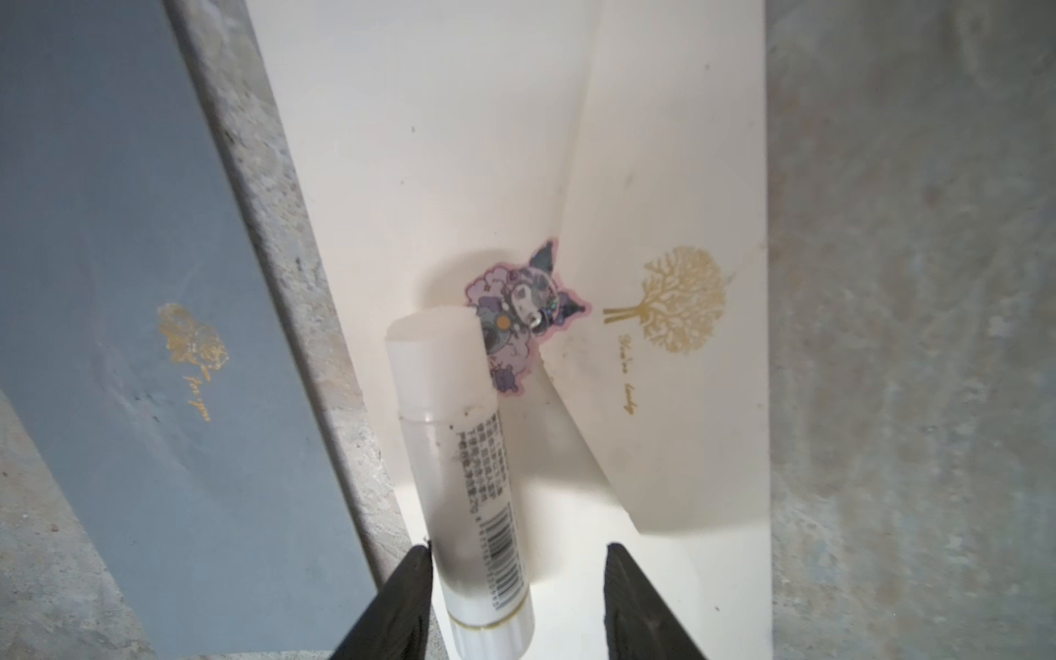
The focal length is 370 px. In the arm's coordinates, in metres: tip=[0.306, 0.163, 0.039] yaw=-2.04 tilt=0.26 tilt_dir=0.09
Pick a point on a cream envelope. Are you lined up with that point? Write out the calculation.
Cream envelope: pixel (430, 97)
Where the gripper would land: (505, 567)
Error right in the image ≈ -0.020 m
Error up in the image ≈ 0.106 m
Image right, in the arm's axes = (cos(yaw), sin(yaw)) = (cos(-2.04), sin(-2.04)) = (-0.452, -0.892)
Image up, in the arm's axes = (-sin(yaw), cos(yaw)) = (0.892, -0.452)
Move = error right * image right + error up * image up = -0.020 * (-0.452, -0.892) + 0.106 * (0.892, -0.452) = (0.104, -0.030) m
New position = tip + move = (0.306, 0.163) + (0.104, -0.030) = (0.410, 0.133) m
Length of the move = sqrt(0.104^2 + (-0.030)^2) = 0.108 m
Lined up (within 0.02 m)? 0.108 >= 0.02, so no
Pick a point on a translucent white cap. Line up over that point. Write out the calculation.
Translucent white cap: pixel (500, 640)
Where the gripper would land: (505, 567)
Error right in the image ≈ -0.001 m
Error up in the image ≈ -0.017 m
Image right, in the arm's axes = (cos(yaw), sin(yaw)) = (cos(-2.04), sin(-2.04)) = (-0.452, -0.892)
Image up, in the arm's axes = (-sin(yaw), cos(yaw)) = (0.892, -0.452)
Move = error right * image right + error up * image up = -0.001 * (-0.452, -0.892) + (-0.017) * (0.892, -0.452) = (-0.015, 0.009) m
New position = tip + move = (0.306, 0.163) + (-0.015, 0.009) = (0.291, 0.172) m
Length of the move = sqrt((-0.015)^2 + 0.009^2) = 0.017 m
Lined up already (within 0.02 m)? 0.017 < 0.02, so yes
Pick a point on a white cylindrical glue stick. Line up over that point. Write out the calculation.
White cylindrical glue stick: pixel (471, 438)
Where the gripper would land: (505, 567)
Error right in the image ≈ -0.008 m
Error up in the image ≈ 0.034 m
Image right, in the arm's axes = (cos(yaw), sin(yaw)) = (cos(-2.04), sin(-2.04)) = (-0.452, -0.892)
Image up, in the arm's axes = (-sin(yaw), cos(yaw)) = (0.892, -0.452)
Move = error right * image right + error up * image up = -0.008 * (-0.452, -0.892) + 0.034 * (0.892, -0.452) = (0.034, -0.008) m
New position = tip + move = (0.306, 0.163) + (0.034, -0.008) = (0.340, 0.155) m
Length of the move = sqrt(0.034^2 + (-0.008)^2) = 0.035 m
Lined up already (within 0.02 m)? 0.035 >= 0.02, so no
